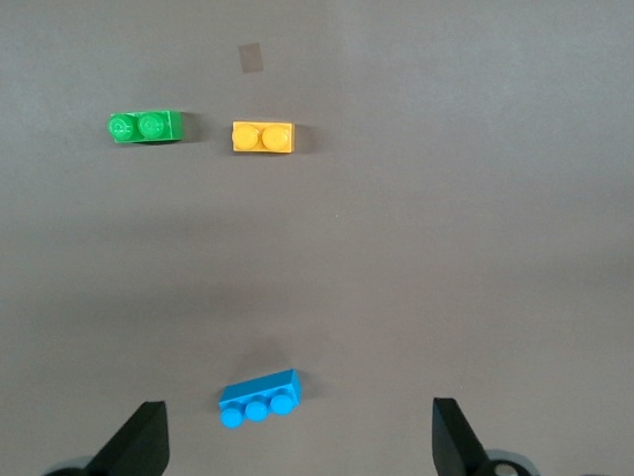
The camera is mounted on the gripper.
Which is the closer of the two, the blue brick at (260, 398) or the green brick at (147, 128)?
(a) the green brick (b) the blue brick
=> (a) the green brick
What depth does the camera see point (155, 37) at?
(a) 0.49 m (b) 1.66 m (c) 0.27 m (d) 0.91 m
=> (a) 0.49 m
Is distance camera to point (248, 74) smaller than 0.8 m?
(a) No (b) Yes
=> (b) Yes
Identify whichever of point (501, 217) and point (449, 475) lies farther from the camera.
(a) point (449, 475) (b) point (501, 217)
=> (b) point (501, 217)
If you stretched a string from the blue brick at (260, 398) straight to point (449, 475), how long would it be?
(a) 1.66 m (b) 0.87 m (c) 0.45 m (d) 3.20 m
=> (c) 0.45 m
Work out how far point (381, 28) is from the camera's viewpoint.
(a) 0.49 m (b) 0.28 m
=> (a) 0.49 m
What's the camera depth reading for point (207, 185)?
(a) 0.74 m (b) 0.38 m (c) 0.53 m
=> (c) 0.53 m
